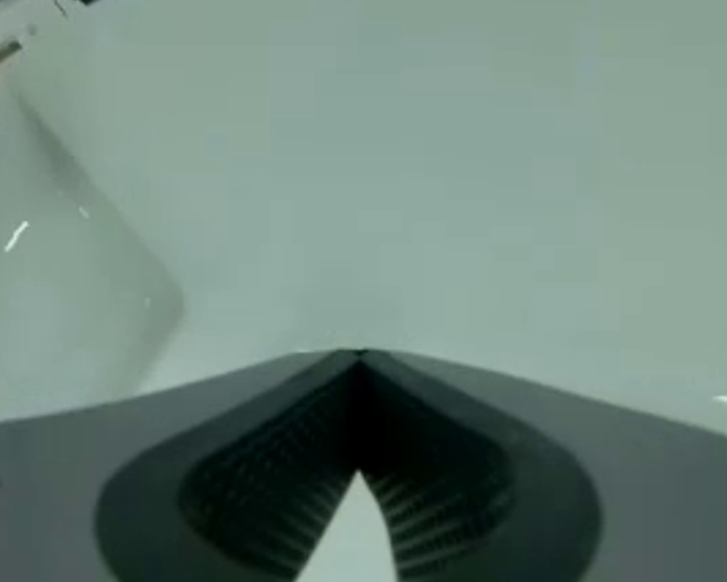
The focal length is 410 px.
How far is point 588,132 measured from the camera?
0.746ft

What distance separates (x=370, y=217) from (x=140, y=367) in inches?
19.11

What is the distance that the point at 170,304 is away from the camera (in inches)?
25.73

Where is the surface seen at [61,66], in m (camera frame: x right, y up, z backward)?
(-0.402, 0.263, -0.410)

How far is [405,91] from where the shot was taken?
26.2cm

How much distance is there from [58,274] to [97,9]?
41.4 cm

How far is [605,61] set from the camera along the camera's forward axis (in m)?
0.19

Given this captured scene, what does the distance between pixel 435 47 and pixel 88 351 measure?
2.151 feet

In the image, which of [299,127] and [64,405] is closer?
[299,127]

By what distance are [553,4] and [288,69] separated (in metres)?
0.20

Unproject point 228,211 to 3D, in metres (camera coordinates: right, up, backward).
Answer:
(-0.153, 0.084, -0.450)

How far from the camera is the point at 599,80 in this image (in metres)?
0.20

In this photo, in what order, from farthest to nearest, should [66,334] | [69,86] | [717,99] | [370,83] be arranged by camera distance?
[66,334], [69,86], [370,83], [717,99]

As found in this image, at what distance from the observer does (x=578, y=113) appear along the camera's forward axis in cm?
22.2

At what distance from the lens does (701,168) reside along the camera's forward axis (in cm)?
21.2

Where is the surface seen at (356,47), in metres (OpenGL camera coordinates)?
(-0.004, 0.167, -0.252)

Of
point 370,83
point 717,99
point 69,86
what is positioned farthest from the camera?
point 69,86

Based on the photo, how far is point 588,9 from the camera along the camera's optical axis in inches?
6.87

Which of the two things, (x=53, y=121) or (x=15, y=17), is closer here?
(x=53, y=121)

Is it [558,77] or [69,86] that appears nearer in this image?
[558,77]

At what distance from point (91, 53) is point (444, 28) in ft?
1.36

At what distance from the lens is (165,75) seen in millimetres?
345

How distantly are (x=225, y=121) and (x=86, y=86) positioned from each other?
24.2cm
